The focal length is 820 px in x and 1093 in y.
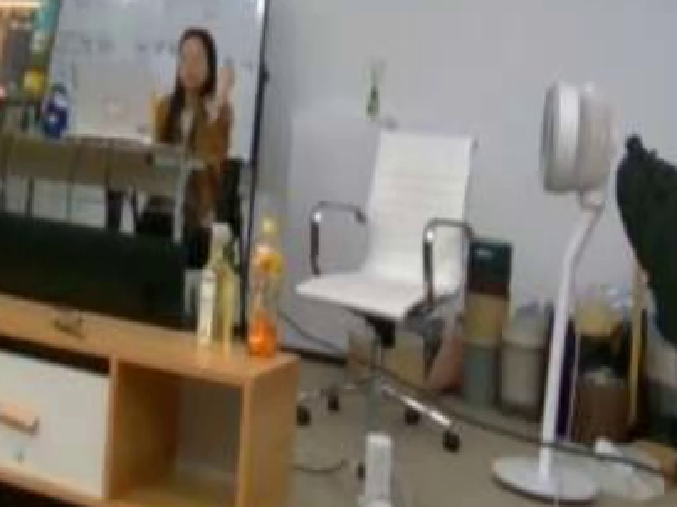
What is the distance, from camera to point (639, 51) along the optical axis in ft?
13.638

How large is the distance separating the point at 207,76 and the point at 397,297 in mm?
1207

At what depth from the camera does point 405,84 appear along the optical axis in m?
4.426

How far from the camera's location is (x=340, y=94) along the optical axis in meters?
4.519

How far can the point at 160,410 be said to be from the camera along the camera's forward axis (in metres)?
1.751

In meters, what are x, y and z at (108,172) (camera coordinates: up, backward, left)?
(0.238, -3.015, 0.871)

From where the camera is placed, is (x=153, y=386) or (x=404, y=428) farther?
(x=404, y=428)

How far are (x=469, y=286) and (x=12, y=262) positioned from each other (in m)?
2.365

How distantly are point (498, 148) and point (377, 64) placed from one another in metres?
0.719

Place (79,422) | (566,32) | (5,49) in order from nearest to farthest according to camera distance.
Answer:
(79,422) < (5,49) < (566,32)

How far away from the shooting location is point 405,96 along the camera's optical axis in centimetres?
442.5

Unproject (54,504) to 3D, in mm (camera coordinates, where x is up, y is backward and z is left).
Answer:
(-466, -1990, 705)

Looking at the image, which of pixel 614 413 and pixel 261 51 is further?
pixel 261 51

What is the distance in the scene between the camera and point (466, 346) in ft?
12.704

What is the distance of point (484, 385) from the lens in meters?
3.805

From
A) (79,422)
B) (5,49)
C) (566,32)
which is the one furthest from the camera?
(566,32)

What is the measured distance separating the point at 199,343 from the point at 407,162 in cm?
183.0

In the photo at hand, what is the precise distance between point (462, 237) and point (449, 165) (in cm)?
25.8

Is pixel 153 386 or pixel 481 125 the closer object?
pixel 153 386

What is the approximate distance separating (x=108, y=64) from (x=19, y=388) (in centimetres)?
155.4

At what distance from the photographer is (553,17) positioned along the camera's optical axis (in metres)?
4.252

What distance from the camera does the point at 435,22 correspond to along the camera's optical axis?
4.393 metres

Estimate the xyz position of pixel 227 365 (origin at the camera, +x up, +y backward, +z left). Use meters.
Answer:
(-0.156, -1.567, 0.214)
